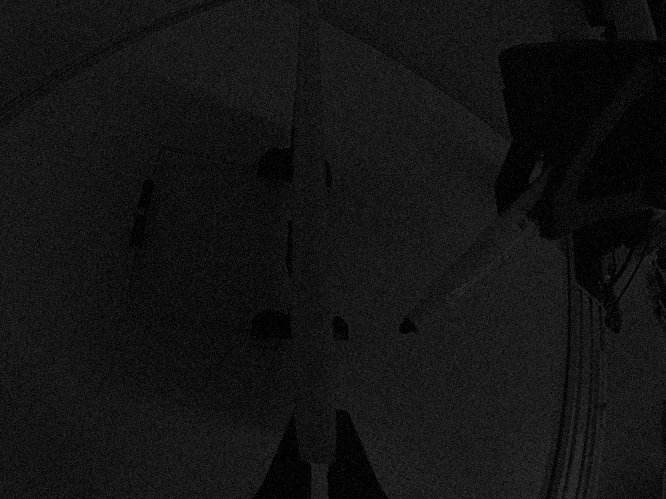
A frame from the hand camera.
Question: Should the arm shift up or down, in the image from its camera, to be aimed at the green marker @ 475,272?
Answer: Up.

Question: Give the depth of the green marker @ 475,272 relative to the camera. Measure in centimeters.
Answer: 7.8 centimetres.

